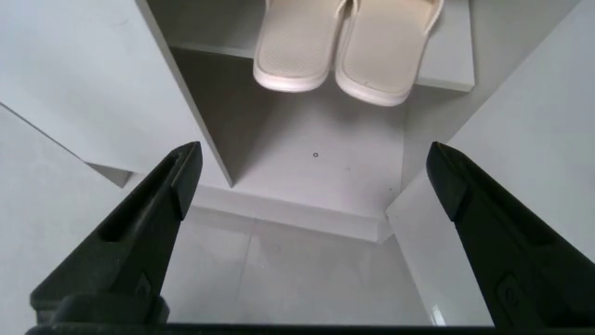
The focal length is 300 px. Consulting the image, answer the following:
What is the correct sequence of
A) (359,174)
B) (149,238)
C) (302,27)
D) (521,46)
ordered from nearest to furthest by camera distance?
(149,238), (521,46), (302,27), (359,174)

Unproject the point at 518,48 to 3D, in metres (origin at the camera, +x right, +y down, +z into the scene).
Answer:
(0.164, -0.087, 0.225)

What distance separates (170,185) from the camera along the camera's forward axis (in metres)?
0.099

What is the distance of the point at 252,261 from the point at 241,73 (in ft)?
1.184

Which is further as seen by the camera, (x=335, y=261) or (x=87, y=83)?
(x=335, y=261)

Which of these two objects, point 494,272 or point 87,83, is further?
point 87,83

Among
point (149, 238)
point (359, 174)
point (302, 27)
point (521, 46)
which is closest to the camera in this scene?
point (149, 238)

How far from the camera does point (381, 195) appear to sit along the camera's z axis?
0.481 m

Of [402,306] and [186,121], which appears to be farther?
[402,306]

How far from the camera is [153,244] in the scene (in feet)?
0.280

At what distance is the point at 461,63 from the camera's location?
29.9cm

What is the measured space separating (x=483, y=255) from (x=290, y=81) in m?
0.225

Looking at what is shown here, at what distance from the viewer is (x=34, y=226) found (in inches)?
24.25

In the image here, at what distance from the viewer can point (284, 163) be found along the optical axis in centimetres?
50.7

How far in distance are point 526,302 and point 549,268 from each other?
0.011m

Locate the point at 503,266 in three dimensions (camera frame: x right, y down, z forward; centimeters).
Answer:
(5.5, 2.7, 8.1)

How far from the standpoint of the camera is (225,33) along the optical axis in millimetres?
324

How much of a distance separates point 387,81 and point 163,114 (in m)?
0.234

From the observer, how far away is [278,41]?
0.306 metres

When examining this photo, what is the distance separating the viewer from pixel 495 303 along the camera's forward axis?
0.085 m

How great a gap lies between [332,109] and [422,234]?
0.267 metres

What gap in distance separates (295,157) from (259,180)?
0.070 metres

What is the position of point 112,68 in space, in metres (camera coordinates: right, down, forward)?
(-0.169, -0.088, 0.276)
